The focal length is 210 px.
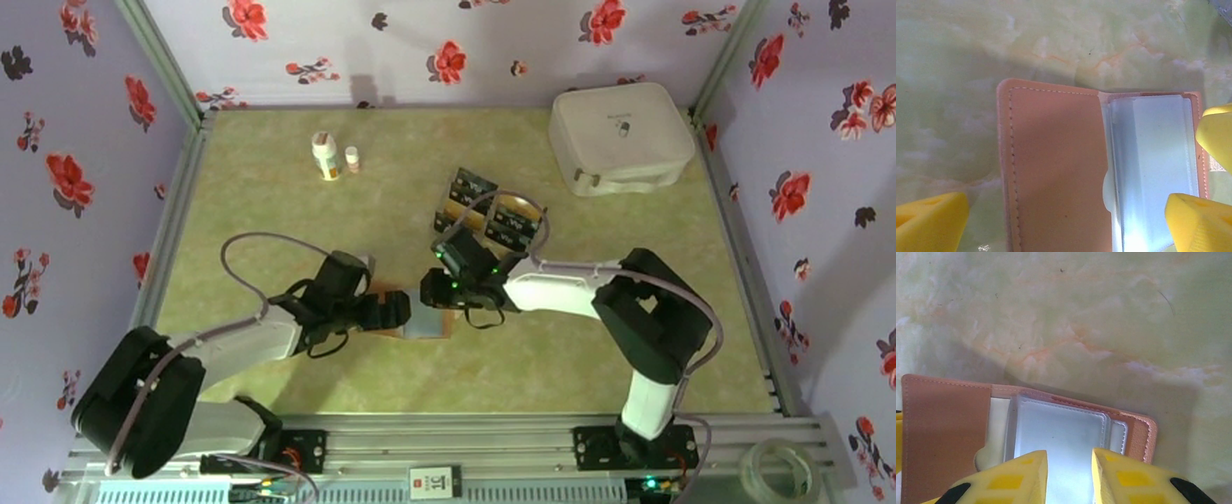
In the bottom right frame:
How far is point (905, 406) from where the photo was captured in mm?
129

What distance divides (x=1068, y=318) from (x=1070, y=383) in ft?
0.12

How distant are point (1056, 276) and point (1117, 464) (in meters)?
0.11

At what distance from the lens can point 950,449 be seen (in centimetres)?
13.5

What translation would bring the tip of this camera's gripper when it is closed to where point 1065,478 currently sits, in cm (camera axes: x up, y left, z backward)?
(-1.9, 0.2, -2.0)

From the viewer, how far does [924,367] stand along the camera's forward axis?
192 millimetres

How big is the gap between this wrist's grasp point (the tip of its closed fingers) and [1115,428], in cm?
2.9

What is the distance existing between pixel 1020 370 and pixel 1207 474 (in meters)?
0.12

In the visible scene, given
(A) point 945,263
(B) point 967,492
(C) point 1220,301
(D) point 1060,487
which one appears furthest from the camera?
(A) point 945,263

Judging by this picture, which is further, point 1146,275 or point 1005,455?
point 1005,455

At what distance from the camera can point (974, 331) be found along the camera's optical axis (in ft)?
0.52

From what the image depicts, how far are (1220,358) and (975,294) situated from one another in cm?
16.1

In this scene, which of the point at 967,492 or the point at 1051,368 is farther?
the point at 1051,368

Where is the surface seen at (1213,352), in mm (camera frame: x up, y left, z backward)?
(11, -64, -87)

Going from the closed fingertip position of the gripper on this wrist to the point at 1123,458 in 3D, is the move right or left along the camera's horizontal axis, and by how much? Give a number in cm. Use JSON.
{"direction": "right", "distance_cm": 2.1}

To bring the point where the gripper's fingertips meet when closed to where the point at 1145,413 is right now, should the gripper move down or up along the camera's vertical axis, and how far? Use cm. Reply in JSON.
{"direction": "up", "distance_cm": 1.9}

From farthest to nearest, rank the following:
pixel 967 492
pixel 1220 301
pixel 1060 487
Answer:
pixel 1060 487 > pixel 1220 301 > pixel 967 492

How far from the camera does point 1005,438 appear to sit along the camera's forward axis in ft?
0.42

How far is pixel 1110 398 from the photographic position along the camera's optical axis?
10.9 cm

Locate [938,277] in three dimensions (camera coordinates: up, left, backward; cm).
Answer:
(8.7, 11.0, -17.5)

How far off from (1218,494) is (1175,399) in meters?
0.04

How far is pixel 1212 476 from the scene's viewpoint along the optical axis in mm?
90

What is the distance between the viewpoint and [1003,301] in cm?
14.2

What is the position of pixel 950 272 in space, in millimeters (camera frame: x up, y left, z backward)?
(88, 95, -167)

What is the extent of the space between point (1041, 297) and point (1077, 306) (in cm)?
2.7

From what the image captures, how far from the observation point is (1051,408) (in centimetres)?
11.3
